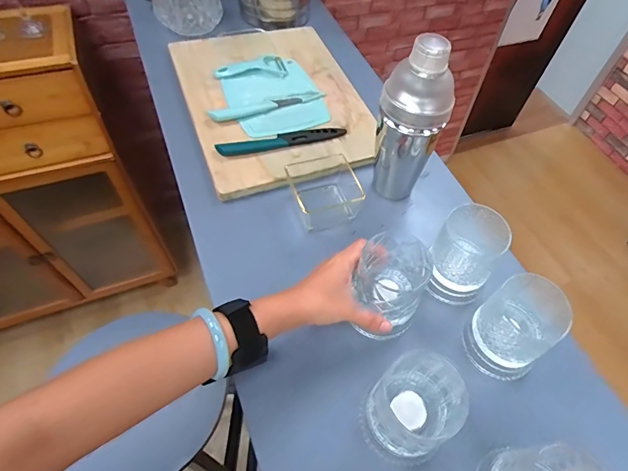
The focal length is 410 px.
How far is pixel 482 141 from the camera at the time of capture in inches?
86.13

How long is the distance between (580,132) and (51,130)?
2.516 m

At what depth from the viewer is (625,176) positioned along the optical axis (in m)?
2.028

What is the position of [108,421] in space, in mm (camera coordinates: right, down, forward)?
(-142, 131, 314)

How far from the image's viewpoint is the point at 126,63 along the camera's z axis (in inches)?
43.27

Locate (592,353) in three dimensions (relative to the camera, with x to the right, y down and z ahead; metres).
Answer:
(1.165, 0.492, 1.581)

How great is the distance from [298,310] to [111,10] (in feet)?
3.188

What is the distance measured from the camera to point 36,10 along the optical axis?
0.904 meters

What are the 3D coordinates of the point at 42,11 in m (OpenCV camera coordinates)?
(-0.555, -0.470, 0.909)

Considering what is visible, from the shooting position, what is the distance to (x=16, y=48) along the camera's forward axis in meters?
0.831

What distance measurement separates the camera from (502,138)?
7.289ft

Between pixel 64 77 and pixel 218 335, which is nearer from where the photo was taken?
pixel 218 335

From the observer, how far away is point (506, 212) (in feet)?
6.149

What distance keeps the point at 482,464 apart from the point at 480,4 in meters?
1.503

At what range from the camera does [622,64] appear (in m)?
1.903

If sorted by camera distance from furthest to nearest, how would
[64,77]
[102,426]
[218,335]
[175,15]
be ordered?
[64,77] → [175,15] → [218,335] → [102,426]

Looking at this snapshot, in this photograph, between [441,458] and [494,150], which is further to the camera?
[494,150]

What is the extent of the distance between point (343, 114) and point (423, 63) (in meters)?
0.252

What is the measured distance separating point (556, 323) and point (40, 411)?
0.428 metres

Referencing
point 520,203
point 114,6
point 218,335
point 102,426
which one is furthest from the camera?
point 520,203

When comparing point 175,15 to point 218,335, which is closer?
point 218,335

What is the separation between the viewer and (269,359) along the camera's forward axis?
45.6 centimetres

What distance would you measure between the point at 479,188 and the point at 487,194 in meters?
0.055
